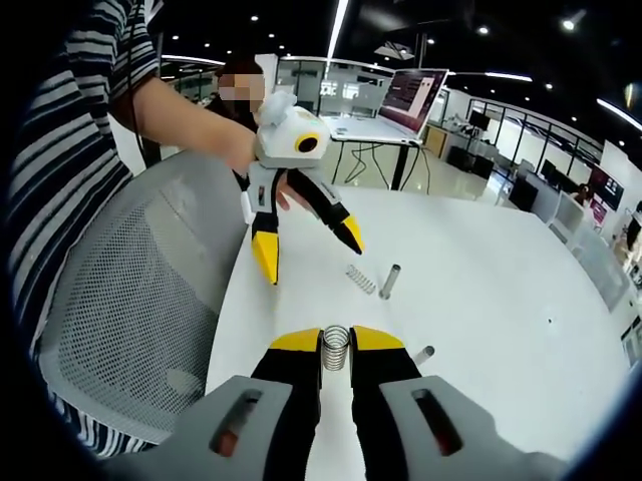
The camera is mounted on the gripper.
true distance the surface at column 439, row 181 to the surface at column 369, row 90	3.15 m
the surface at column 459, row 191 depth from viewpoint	3.04 m
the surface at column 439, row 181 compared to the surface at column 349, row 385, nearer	The surface at column 349, row 385
